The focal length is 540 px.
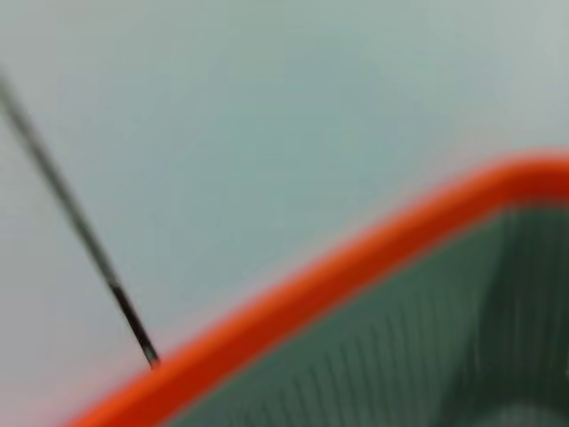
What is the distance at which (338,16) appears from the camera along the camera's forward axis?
21.1 cm

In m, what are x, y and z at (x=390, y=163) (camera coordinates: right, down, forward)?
(0.055, -0.026, 0.264)

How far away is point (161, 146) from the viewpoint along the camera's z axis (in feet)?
0.641

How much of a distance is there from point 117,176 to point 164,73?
39 mm

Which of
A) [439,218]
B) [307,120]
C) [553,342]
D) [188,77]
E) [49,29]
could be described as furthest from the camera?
[553,342]

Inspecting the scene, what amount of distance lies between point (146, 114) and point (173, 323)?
9.5 centimetres

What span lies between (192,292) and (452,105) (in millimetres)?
155

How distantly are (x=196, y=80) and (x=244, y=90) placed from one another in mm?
20

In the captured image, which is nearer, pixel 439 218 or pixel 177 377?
pixel 177 377

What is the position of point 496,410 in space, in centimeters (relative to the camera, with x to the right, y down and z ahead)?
(14.7, 13.1, 36.9)

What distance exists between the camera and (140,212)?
202 millimetres

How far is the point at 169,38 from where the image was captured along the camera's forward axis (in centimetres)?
18.0

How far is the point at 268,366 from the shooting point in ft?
0.853

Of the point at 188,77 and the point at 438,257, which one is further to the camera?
the point at 438,257

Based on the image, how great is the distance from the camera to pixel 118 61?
17.4cm

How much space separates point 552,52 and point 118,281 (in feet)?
0.831

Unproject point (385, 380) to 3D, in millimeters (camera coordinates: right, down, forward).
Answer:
(61, 94, 313)

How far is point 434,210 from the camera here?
0.277 m

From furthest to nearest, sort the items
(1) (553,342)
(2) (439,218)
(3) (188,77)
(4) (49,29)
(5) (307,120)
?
1. (1) (553,342)
2. (2) (439,218)
3. (5) (307,120)
4. (3) (188,77)
5. (4) (49,29)

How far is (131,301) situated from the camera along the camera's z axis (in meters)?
0.217

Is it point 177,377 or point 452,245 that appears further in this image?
point 452,245

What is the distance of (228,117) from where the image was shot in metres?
0.205

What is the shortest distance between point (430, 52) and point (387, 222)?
0.275 feet
